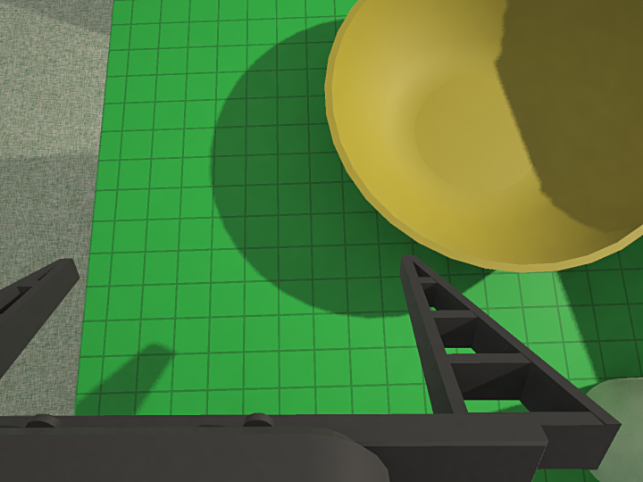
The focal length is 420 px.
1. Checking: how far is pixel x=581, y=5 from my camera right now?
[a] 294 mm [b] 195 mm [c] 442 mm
b
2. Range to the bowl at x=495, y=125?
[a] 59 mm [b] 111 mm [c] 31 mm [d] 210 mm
d
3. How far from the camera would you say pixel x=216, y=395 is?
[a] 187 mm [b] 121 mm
a
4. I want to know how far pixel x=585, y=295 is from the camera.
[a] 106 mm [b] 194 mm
b
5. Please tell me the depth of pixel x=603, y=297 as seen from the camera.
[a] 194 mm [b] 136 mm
a
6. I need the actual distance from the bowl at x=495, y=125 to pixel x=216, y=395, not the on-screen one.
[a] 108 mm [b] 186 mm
b
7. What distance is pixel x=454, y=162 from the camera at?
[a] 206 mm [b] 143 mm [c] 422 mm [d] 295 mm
a
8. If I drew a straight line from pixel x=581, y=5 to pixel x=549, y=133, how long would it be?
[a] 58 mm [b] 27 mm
a
